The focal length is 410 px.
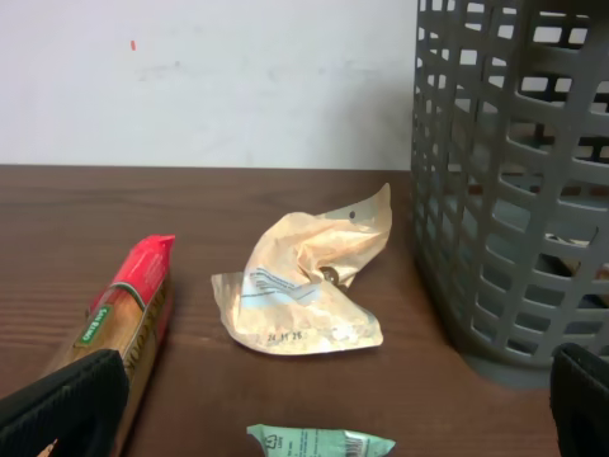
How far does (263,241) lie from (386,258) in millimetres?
143

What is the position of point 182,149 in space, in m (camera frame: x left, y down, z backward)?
(0.181, -0.118, -0.617)

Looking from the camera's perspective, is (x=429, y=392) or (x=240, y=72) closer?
(x=429, y=392)

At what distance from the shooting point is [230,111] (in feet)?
1.93

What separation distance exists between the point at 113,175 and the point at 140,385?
1.861 ft

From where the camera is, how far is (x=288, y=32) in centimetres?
53.4

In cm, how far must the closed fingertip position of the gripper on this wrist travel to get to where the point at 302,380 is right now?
21.7

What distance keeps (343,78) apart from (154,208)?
30.3cm

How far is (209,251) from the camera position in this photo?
1.435 ft

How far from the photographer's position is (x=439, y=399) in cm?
28.3

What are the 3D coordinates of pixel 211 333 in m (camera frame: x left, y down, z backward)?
(0.076, 0.085, -0.338)

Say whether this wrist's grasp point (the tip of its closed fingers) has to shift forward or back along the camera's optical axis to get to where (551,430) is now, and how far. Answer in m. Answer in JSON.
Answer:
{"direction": "back", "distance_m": 0.019}

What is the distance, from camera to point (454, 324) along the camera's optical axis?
1.037 ft

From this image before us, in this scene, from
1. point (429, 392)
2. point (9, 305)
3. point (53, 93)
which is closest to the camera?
point (429, 392)

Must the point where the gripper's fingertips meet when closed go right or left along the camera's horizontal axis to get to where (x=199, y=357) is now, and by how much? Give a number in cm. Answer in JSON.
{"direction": "left", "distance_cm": 8.2}

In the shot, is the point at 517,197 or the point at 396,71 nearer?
the point at 517,197

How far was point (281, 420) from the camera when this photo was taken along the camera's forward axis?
270 mm

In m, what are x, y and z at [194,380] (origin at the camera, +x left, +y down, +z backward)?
(0.079, 0.109, -0.298)

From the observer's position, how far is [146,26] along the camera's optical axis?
53.4 centimetres

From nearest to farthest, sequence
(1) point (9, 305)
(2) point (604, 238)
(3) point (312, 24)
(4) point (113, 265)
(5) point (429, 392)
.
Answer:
1. (2) point (604, 238)
2. (5) point (429, 392)
3. (1) point (9, 305)
4. (4) point (113, 265)
5. (3) point (312, 24)

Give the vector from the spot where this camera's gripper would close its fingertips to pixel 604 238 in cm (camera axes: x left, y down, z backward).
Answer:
(-14.6, -2.9, -10.2)

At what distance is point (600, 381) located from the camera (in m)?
0.07

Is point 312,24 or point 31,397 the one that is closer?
point 31,397

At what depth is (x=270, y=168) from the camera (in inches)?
24.83

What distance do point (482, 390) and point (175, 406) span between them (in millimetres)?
215

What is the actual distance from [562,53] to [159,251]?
27.2cm

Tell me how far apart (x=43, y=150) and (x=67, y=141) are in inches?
1.66
